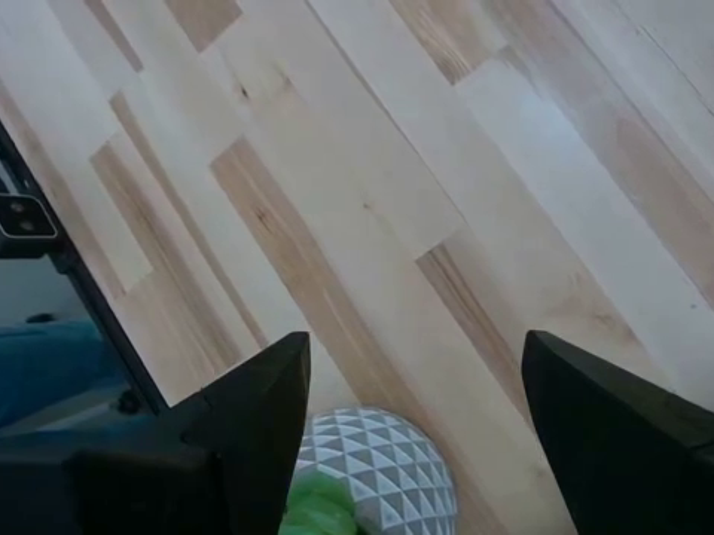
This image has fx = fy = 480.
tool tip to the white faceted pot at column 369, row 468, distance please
Estimated at 16.2 centimetres.
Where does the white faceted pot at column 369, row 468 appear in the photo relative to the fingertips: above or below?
The white faceted pot at column 369, row 468 appears below the fingertips in the photo.
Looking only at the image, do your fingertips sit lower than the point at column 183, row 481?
No.
